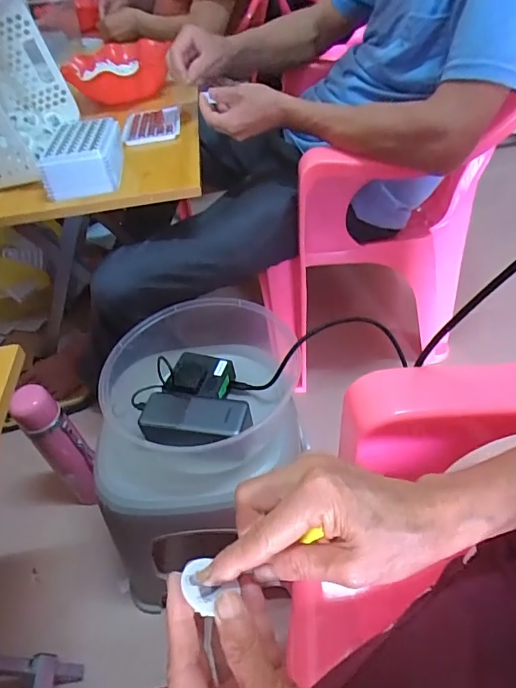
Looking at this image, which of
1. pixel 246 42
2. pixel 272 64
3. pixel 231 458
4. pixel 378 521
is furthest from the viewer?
pixel 272 64

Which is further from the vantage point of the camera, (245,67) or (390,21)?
(245,67)

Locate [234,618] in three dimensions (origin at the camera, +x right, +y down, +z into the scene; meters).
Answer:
(-0.012, 0.138, 0.234)

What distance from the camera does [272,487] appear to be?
0.27m

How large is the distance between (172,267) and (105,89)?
436mm

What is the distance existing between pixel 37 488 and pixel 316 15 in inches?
40.15

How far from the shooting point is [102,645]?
76.0 centimetres

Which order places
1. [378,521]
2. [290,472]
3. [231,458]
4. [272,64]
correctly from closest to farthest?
[378,521] < [290,472] < [231,458] < [272,64]

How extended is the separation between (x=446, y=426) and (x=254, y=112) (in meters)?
0.54

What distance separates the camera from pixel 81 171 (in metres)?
0.62

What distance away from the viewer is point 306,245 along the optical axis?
30.72 inches

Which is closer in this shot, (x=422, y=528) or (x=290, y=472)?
(x=422, y=528)

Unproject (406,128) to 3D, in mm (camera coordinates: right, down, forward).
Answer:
(188, -274, 593)

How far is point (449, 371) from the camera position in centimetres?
37.3

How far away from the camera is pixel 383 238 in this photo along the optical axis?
81.4 centimetres

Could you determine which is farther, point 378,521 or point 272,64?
point 272,64

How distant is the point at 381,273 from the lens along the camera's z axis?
3.463 ft

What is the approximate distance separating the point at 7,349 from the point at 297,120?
49.8 cm

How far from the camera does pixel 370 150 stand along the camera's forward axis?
634mm

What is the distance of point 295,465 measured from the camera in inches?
10.47

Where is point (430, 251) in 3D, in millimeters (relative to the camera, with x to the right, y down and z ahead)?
(307, -165, 830)

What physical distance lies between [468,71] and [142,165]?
51.8 centimetres

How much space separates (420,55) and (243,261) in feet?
1.23
